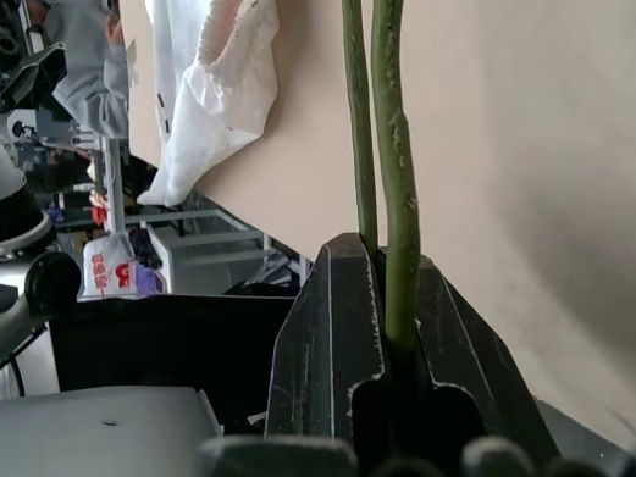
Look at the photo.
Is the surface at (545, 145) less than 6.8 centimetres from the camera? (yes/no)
no

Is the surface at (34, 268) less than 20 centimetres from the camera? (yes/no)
no

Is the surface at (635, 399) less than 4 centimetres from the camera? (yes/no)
no

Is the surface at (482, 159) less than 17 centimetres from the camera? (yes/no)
yes

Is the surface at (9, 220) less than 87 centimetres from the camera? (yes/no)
yes

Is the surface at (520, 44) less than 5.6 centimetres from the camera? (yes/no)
no

